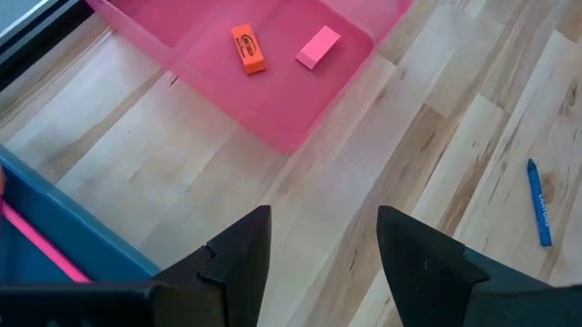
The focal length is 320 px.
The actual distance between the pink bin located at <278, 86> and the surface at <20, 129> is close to 23.1 cm.
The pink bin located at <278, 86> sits 31.7 cm from the camera.
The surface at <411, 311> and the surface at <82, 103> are 31.9 cm apart.
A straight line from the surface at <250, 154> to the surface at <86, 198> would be 14.2 cm long.
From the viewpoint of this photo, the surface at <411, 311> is 8.2 cm away.
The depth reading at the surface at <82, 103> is 29.2 cm.
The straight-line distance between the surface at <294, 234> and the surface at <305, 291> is 4.8 cm.
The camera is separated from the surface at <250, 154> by 29.5 cm.
